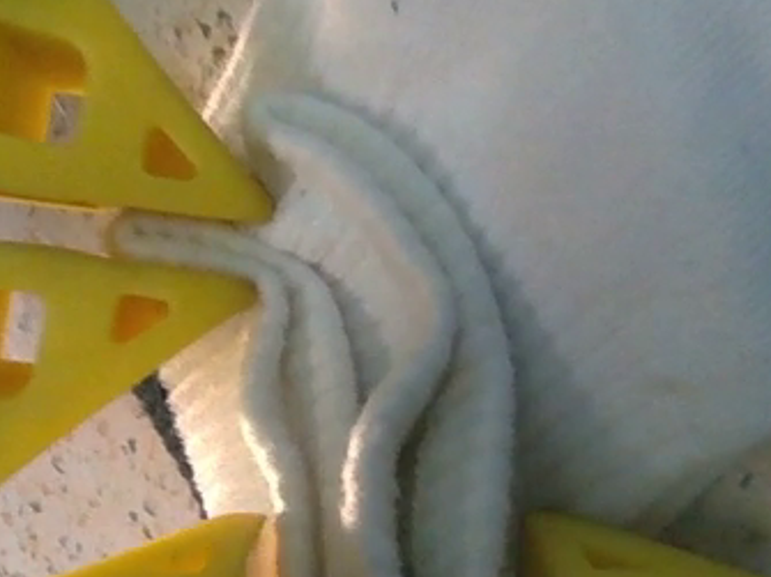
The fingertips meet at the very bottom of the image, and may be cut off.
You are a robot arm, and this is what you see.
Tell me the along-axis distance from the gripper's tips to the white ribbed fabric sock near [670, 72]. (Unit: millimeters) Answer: approx. 10 millimeters
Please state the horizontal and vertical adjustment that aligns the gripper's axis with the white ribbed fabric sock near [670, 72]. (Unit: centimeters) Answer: right: 2.4 centimeters, up: 4.9 centimeters
